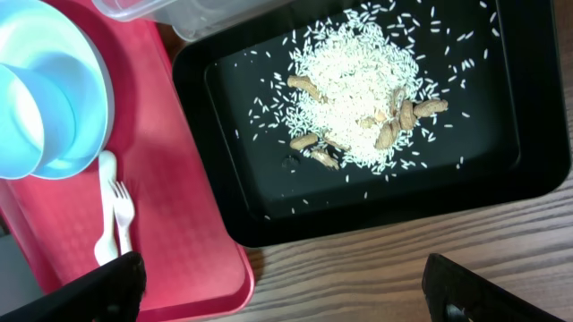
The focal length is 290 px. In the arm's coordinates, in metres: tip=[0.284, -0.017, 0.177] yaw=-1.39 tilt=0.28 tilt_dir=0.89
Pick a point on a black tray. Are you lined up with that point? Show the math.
Black tray: at (510, 139)
Going straight down, the gripper lands at: (320, 156)
Gap right in the picture ≈ 0.154 m
Gap up in the picture ≈ 0.021 m
Picture right, in the arm's axes = (cos(yaw), sin(yaw)) = (cos(-1.39), sin(-1.39)) = (0.180, -0.984)
Picture up, in the arm's axes = (-sin(yaw), cos(yaw)) = (0.984, 0.180)
Move = gap right × picture right + gap up × picture up = 0.154 × (0.180, -0.984) + 0.021 × (0.984, 0.180) = (0.048, -0.148) m
Target = tip + move = (0.284, -0.017) + (0.048, -0.148) = (0.332, -0.165) m
Distance to move = √(0.048² + (-0.148)²) = 0.156 m
Lined up (within 0.02 m)? 0.156 ≥ 0.02, so no
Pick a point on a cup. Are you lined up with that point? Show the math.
Cup: at (27, 150)
Going straight down, the gripper lands at: (320, 156)
Gap right in the picture ≈ -0.337 m
Gap up in the picture ≈ -0.008 m (as if seen from straight overhead; perspective puts the point's pixel above the landing spot)
Picture right, in the arm's axes = (cos(yaw), sin(yaw)) = (cos(-1.39), sin(-1.39)) = (0.180, -0.984)
Picture up, in the arm's axes = (-sin(yaw), cos(yaw)) = (0.984, 0.180)
Move = gap right × picture right + gap up × picture up = -0.337 × (0.180, -0.984) + (-0.008) × (0.984, 0.180) = (-0.069, 0.330) m
Target = tip + move = (0.284, -0.017) + (-0.069, 0.330) = (0.215, 0.313) m
Distance to move = √((-0.069)² + 0.330²) = 0.337 m
Lined up (within 0.02 m)? 0.337 ≥ 0.02, so no
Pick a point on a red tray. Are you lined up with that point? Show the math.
Red tray: at (200, 272)
Going straight down, the gripper lands at: (320, 156)
Gap right in the picture ≈ -0.133 m
Gap up in the picture ≈ -0.142 m
Picture right, in the arm's axes = (cos(yaw), sin(yaw)) = (cos(-1.39), sin(-1.39)) = (0.180, -0.984)
Picture up, in the arm's axes = (-sin(yaw), cos(yaw)) = (0.984, 0.180)
Move = gap right × picture right + gap up × picture up = -0.133 × (0.180, -0.984) + (-0.142) × (0.984, 0.180) = (-0.164, 0.105) m
Target = tip + move = (0.284, -0.017) + (-0.164, 0.105) = (0.120, 0.088) m
Distance to move = √((-0.164)² + 0.105²) = 0.195 m
Lined up (within 0.02 m)? 0.195 ≥ 0.02, so no
